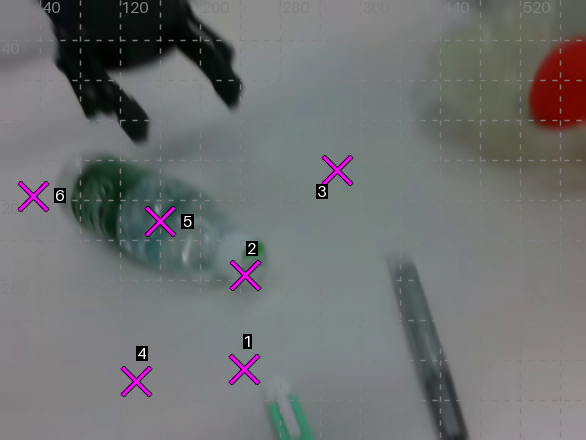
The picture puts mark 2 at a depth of 34.5 centimetres.
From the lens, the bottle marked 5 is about 35.8 centimetres away.
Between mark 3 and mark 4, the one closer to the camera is mark 4.
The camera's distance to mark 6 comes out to 50.4 centimetres.
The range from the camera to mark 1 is 31.7 centimetres.
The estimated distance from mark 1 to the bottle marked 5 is 11.0 centimetres.
